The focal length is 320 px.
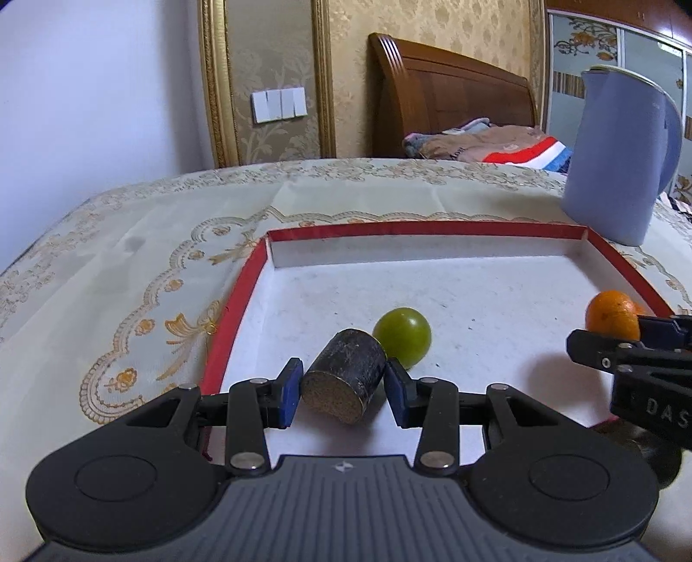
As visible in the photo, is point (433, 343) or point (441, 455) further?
point (433, 343)

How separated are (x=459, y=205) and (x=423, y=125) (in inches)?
36.13

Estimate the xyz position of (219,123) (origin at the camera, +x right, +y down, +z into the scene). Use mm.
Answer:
(-315, -418, 708)

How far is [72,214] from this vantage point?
0.47 m

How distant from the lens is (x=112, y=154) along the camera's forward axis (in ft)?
2.01

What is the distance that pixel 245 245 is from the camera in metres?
0.30

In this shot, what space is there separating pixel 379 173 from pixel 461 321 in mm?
333

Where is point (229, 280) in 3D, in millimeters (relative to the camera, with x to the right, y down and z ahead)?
(-94, -6, 258)

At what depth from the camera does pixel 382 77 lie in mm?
1048

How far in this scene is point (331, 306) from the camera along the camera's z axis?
22.7 centimetres

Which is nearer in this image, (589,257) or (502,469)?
(502,469)

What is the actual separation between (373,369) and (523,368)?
10.3 centimetres

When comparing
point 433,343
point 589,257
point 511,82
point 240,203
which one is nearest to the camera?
point 433,343

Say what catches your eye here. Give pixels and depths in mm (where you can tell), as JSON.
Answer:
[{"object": "dark stubby cylinder", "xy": [346, 375], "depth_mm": 130}, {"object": "small round green fruit", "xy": [402, 336], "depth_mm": 168}, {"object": "tall lavender-blue plastic jug", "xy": [618, 155]}, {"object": "shallow red-rimmed white tray", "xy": [432, 228], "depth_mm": 258}]

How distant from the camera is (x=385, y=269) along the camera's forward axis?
26.0 cm

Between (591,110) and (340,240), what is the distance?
383 mm

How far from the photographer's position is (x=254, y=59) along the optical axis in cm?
68.8

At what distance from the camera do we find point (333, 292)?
240 millimetres
